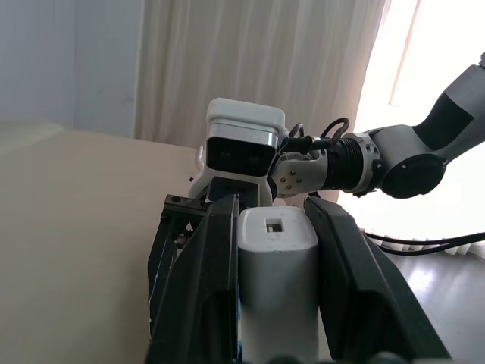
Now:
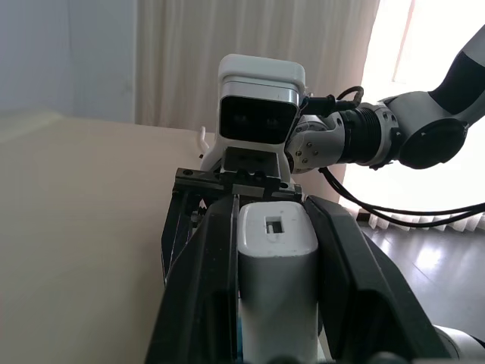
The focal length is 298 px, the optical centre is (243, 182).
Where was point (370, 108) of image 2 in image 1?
[355, 139]
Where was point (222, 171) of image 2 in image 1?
[206, 200]
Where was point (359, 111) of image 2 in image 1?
[343, 142]
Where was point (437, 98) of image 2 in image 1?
[420, 133]
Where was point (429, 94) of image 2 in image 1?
[413, 128]
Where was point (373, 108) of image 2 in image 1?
[358, 140]
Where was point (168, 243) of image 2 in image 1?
[153, 267]
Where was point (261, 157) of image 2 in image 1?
[244, 188]
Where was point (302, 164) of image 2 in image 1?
[286, 190]
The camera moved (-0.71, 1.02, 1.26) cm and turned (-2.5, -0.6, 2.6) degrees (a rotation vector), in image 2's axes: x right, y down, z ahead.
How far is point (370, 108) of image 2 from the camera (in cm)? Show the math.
Same point in image 1: (355, 139)
Lens distortion: small
Without the rotation = (355, 139) rotated by (2.5, 0.6, -2.6) degrees = (357, 120)
Parallax in x = 357 - 370 = -13 px
Pixels from centre = 357 - 243 = 114 px
Depth = (focal length * move right - pixels from centre * move ahead) / parallax = (298 * (-0.71) - 114 * 1.26) / (-13) = (-211.58 - 143.64) / (-13) = -355.22 / (-13) = 27.3 cm
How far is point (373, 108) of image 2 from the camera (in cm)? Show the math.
Same point in image 1: (358, 140)
Lens distortion: small
Without the rotation = (358, 140) rotated by (2.5, 0.6, -2.6) degrees = (360, 121)
Parallax in x = 360 - 373 = -13 px
Pixels from centre = 360 - 243 = 117 px
Depth = (focal length * move right - pixels from centre * move ahead) / parallax = (298 * (-0.71) - 117 * 1.26) / (-13) = (-211.58 - 147.42) / (-13) = -359 / (-13) = 27.6 cm
